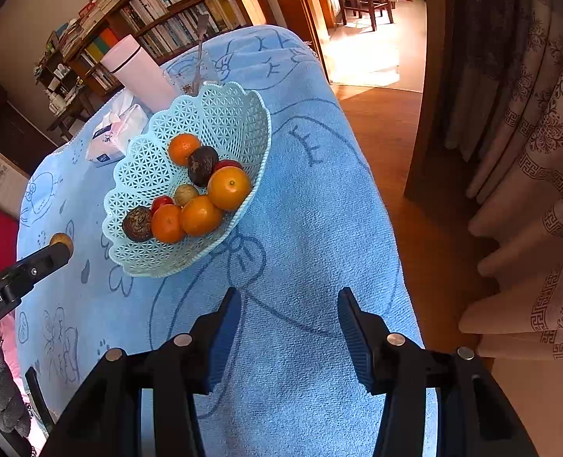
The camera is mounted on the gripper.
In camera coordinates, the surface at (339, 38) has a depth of 1631mm.
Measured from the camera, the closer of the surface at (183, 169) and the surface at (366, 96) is the surface at (183, 169).
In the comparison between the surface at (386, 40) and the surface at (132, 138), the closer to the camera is the surface at (132, 138).
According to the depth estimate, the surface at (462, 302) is 639mm from the camera.
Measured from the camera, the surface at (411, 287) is 728mm away.
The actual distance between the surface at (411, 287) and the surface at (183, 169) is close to 771mm.
